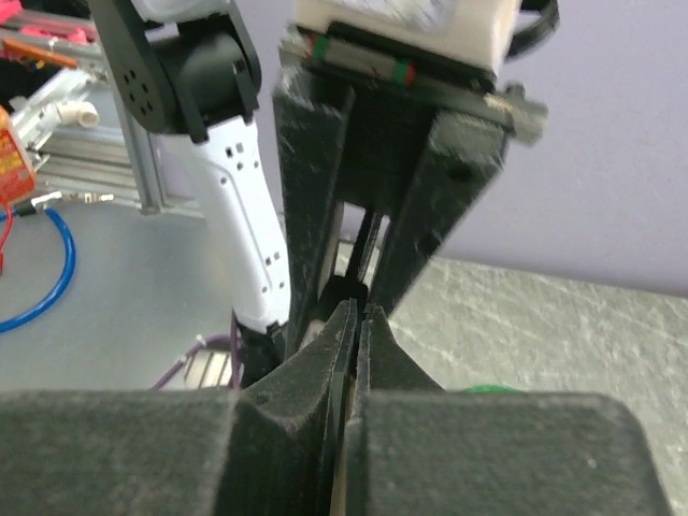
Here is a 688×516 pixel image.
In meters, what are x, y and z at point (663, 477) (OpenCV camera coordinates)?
(0.399, 0.275, 0.549)

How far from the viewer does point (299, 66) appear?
0.13 meters

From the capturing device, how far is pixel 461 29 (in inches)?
4.35

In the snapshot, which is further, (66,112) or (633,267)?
(66,112)

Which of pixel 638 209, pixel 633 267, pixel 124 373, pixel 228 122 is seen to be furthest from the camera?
pixel 633 267

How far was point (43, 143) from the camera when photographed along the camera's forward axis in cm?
85.5

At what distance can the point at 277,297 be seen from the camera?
17.80 inches

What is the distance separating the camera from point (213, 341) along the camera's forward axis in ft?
1.99

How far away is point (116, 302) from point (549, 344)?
60.9 cm

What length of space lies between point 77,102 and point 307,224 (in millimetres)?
968

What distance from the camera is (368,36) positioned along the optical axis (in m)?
0.12

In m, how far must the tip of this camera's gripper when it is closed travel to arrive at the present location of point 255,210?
0.28

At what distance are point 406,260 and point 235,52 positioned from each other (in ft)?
0.92

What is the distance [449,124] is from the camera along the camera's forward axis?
123 mm

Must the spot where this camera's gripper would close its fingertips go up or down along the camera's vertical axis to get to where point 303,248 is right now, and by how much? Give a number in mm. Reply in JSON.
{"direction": "up", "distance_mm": 21}

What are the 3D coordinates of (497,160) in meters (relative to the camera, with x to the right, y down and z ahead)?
(0.041, -0.026, 0.121)

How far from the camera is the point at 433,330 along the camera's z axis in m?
0.67

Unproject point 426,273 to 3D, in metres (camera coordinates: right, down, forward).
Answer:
(0.133, 0.025, 0.741)

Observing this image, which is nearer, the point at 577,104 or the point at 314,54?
the point at 314,54

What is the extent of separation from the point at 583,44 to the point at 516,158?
0.552 feet

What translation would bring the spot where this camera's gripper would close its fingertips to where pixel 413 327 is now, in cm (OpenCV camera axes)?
(9.5, 8.2, 51.7)

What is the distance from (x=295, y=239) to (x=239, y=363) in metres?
0.40

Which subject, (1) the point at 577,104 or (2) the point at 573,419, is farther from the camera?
(1) the point at 577,104

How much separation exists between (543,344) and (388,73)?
0.64 metres

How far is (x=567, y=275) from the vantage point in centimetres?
80.9

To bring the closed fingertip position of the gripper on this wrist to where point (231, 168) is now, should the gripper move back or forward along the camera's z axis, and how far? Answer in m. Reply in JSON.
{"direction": "forward", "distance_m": 0.239}

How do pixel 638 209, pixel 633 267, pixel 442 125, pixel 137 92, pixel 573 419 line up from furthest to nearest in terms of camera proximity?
pixel 633 267, pixel 638 209, pixel 137 92, pixel 442 125, pixel 573 419
